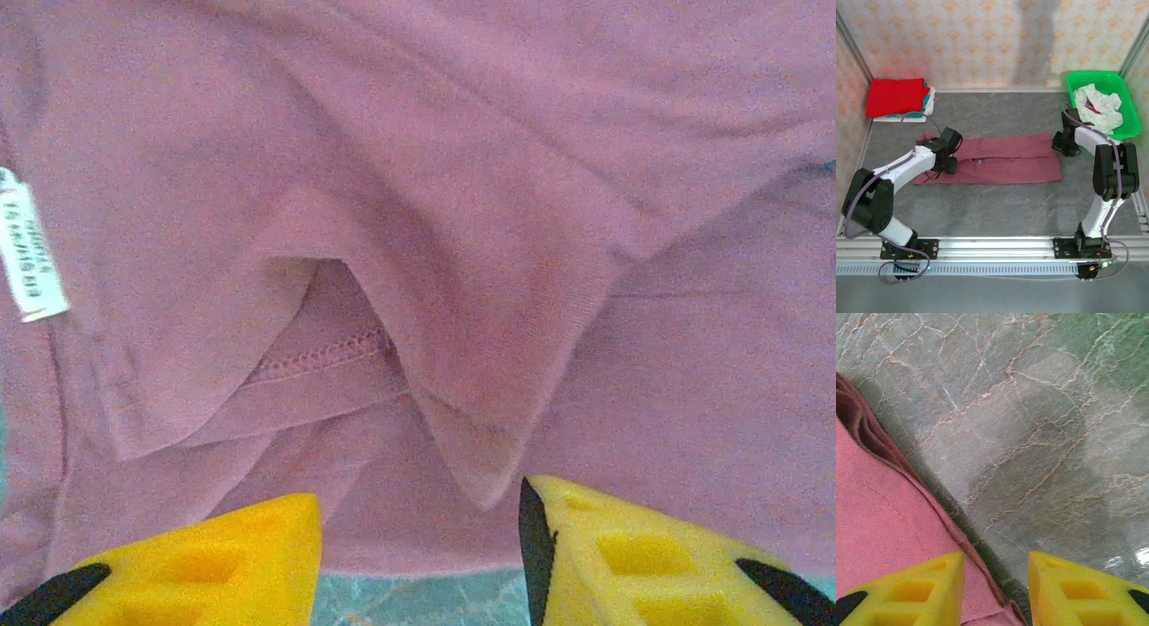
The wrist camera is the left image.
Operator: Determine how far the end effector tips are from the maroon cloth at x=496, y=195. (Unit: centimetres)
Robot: ~8.0 centimetres
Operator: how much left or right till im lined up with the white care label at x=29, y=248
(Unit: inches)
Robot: left 4.8 inches
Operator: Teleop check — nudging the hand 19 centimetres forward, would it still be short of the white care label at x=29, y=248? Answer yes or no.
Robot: no
